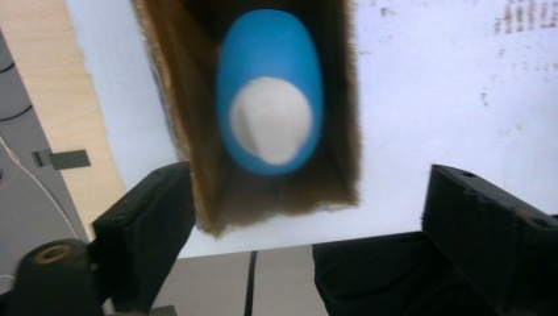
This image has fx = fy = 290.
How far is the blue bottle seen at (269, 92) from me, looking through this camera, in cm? about 11.1 cm
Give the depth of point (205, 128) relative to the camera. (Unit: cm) about 19.5 cm
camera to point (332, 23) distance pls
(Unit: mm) about 156 mm
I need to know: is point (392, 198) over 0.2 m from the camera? yep
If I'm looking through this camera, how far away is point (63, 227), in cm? about 110.8 cm
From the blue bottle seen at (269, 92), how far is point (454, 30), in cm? about 27.2 cm
